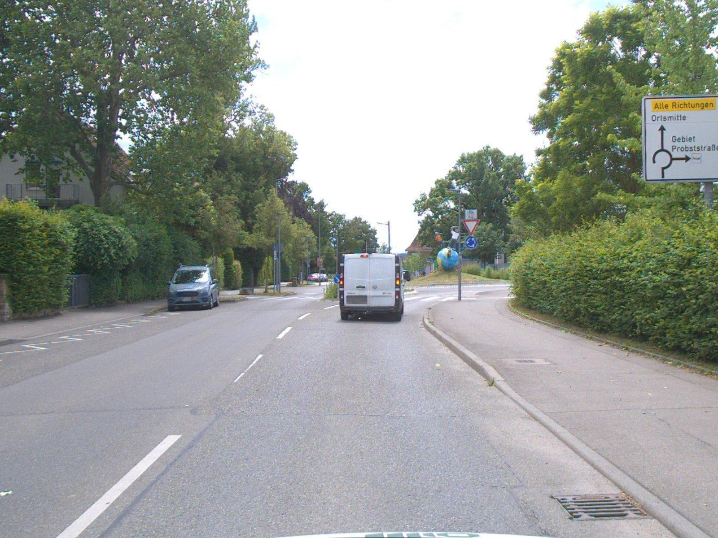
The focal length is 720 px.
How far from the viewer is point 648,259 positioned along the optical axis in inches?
495

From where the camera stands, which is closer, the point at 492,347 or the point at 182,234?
the point at 492,347

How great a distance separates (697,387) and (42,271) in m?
18.9

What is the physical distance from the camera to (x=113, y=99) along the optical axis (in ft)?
128

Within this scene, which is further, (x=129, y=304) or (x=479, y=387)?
(x=129, y=304)

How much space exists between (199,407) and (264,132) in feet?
222

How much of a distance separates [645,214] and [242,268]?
184 ft

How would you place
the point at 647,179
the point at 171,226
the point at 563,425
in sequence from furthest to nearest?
the point at 171,226 > the point at 647,179 > the point at 563,425

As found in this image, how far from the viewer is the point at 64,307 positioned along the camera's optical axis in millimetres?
24188

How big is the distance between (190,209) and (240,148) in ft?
95.5

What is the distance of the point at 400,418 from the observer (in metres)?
7.52

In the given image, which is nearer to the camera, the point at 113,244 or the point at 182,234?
the point at 113,244

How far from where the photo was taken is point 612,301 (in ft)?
47.1

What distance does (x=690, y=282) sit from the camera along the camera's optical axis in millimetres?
10902

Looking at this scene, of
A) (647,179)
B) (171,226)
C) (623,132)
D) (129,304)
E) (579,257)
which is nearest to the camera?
(647,179)

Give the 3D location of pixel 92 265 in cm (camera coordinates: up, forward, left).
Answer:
(12, 2709, 981)

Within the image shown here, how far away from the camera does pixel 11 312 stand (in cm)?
2069

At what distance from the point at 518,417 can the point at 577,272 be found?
9.58 m

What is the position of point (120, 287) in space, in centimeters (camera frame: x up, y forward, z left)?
(-71, 2989, 969)

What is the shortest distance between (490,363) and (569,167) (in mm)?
14741

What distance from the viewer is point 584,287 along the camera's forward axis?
617 inches

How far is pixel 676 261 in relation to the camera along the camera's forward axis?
11.5 meters

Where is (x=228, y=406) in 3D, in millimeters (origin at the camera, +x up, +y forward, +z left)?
(-1461, 8157, 1456)
